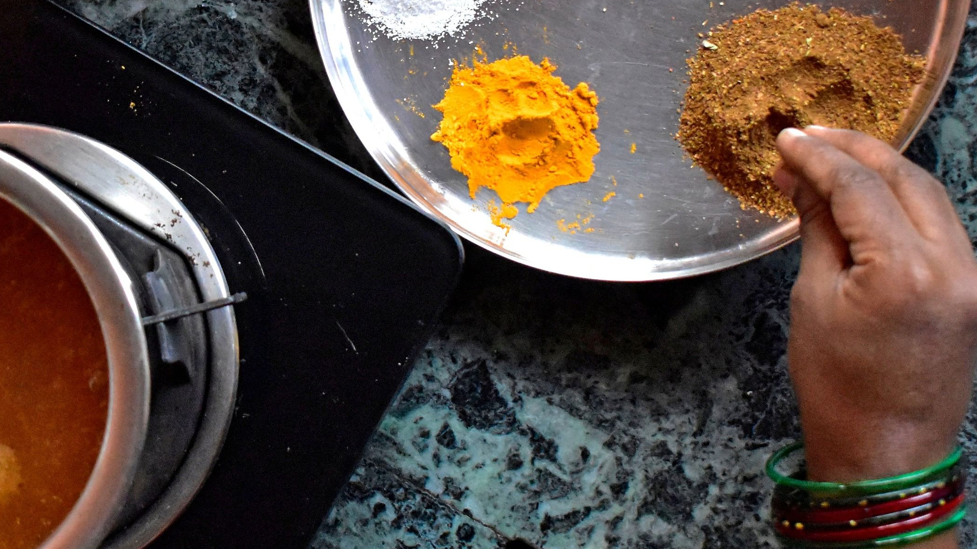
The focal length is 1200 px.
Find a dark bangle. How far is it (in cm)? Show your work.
Pixel: (865, 505)
Opposite edges: (772, 512), (964, 500)
Apparent span = √((964 − 772)² + (512 − 500)²) = 192 px
Real span ≈ 6.3 cm
Distance from the camera = focal length × real span ÷ apparent span = 1200 × 6.3 ÷ 192 = 39.4 cm
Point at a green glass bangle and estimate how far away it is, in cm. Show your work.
Pixel: (881, 541)
Opposite edges: (779, 539), (964, 519)
Apparent span = √((964 − 779)² + (539 − 519)²) = 186 px
Real span ≈ 6.1 cm
Distance from the camera = focal length × real span ÷ apparent span = 1200 × 6.1 ÷ 186 = 39.4 cm
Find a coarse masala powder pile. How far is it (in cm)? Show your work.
Pixel: (789, 90)
Opposite edges: (677, 140), (899, 41)
Apparent span = √((899 − 677)² + (140 − 41)²) = 243 px
Real span ≈ 9.1 cm
Distance from the camera = focal length × real span ÷ apparent span = 1200 × 9.1 ÷ 243 = 44.9 cm
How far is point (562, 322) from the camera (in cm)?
48.8
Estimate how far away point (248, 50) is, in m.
0.50
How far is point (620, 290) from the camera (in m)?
0.49
